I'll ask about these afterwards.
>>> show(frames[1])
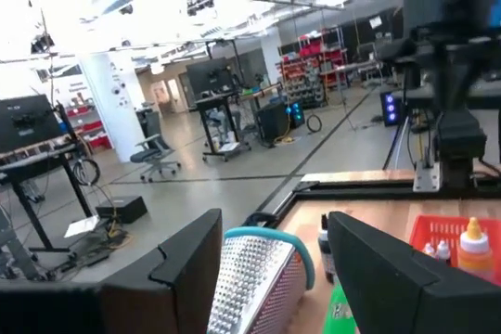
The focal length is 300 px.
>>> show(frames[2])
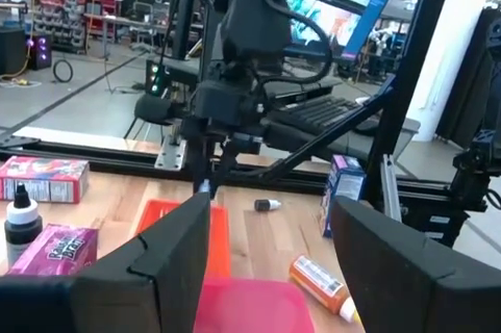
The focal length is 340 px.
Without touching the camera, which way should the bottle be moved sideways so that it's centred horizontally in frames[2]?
Right
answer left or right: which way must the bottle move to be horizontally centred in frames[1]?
Left
